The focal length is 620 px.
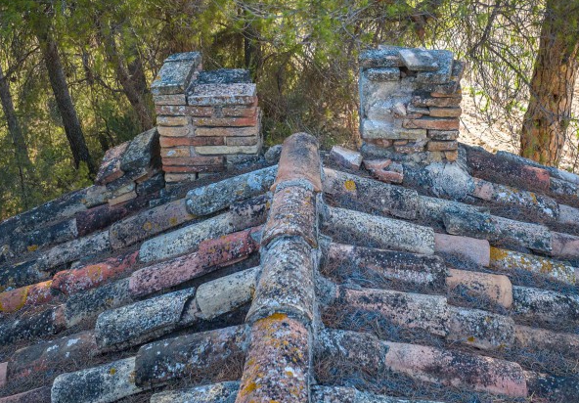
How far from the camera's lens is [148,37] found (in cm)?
938

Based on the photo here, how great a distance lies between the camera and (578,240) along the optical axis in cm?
401

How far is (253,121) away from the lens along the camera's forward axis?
15.2ft

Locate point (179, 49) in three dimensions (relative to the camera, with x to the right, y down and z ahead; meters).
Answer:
(-1.70, -2.35, 9.59)

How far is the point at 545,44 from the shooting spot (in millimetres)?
7793

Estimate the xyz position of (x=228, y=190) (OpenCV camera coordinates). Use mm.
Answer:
(-413, -77, 4214)

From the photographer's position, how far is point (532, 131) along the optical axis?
27.1ft

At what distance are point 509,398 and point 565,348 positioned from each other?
0.65m

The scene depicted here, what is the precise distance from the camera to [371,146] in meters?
4.49

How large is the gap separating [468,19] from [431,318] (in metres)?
5.65

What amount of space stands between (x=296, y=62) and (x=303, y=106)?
78 cm

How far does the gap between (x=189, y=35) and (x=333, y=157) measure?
5.76 meters

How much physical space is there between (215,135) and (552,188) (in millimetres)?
2628

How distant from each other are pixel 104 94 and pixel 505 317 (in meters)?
9.78

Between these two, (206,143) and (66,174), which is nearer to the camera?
(206,143)

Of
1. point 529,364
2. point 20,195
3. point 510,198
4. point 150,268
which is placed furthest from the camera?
point 20,195

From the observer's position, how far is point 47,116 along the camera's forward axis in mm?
12003

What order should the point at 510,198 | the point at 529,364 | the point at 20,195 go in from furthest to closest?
1. the point at 20,195
2. the point at 510,198
3. the point at 529,364

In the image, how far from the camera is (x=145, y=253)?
3972mm

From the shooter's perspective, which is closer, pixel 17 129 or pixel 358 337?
pixel 358 337

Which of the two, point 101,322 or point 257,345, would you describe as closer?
point 257,345

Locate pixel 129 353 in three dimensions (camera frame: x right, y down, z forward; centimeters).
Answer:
(-79, 75, 310)

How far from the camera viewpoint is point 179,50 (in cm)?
968
